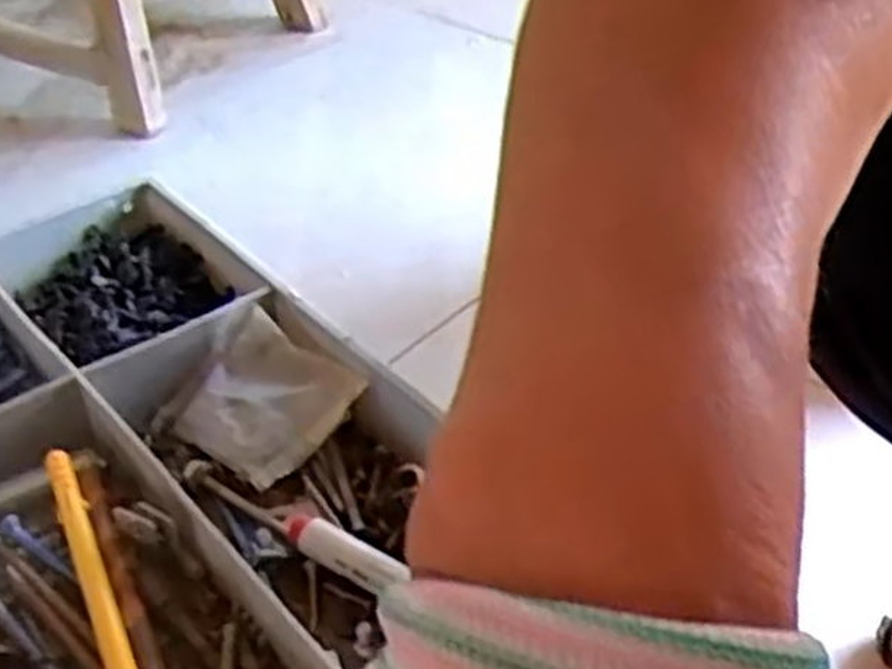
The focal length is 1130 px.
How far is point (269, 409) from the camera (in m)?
0.37
